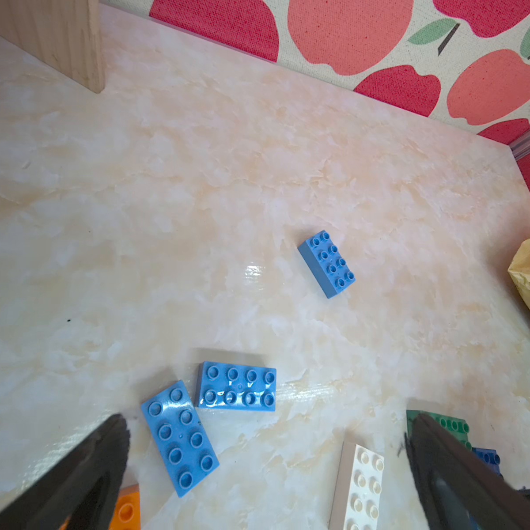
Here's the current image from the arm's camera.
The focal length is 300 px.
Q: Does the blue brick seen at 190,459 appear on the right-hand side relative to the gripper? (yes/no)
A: no
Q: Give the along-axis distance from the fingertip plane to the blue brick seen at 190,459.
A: 6.5 centimetres
